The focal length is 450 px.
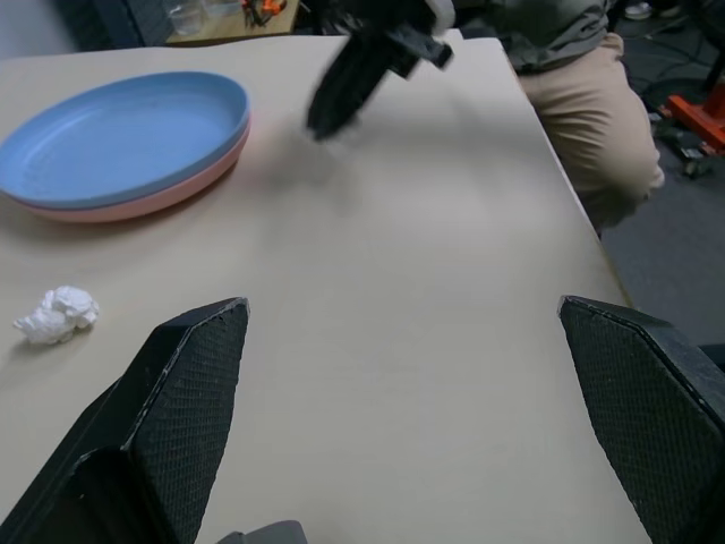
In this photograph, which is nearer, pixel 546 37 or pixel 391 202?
pixel 391 202

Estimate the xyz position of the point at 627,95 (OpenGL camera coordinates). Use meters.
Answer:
(0.507, 0.344, -0.844)

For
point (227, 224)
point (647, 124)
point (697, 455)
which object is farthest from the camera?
point (647, 124)

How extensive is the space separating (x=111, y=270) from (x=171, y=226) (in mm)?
48

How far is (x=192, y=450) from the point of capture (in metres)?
0.070

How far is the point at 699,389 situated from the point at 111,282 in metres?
0.289

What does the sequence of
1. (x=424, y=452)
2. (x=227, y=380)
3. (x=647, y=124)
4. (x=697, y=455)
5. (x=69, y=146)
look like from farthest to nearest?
(x=647, y=124)
(x=69, y=146)
(x=424, y=452)
(x=227, y=380)
(x=697, y=455)

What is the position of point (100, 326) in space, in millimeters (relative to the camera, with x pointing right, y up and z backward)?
(-146, -29, -247)

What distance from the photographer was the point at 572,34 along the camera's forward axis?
0.882m

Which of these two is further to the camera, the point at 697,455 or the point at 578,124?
the point at 578,124

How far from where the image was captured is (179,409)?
0.067m

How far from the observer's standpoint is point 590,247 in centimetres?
26.9

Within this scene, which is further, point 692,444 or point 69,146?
point 69,146

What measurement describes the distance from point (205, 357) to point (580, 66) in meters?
1.023

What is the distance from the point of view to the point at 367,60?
0.276 meters

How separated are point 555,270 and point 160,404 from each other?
23.9 centimetres

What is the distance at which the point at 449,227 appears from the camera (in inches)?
11.22

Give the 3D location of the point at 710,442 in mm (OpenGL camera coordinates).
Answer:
(46, -22, -58)

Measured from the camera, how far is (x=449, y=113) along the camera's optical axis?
0.388 meters

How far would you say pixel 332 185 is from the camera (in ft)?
1.062

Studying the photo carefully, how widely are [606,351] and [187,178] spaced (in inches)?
11.17

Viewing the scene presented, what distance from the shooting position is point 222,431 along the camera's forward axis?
0.083m
